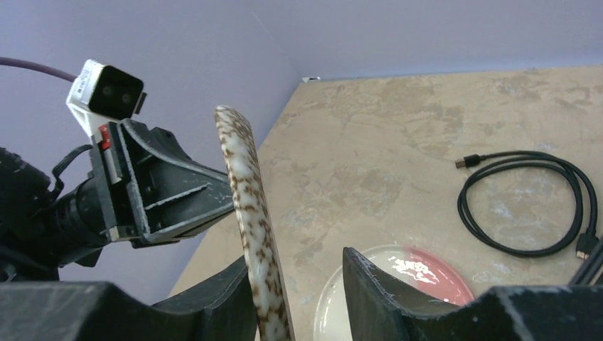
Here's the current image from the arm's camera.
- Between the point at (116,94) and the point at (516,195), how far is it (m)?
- They're about 0.450 m apart.
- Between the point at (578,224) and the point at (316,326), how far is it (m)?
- They're about 0.336 m apart.
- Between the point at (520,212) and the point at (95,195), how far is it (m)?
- They're about 0.442 m apart.
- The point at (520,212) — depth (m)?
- That's 0.368 m.
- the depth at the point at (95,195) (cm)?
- The depth is 23.8 cm.
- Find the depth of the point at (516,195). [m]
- 0.380 m.
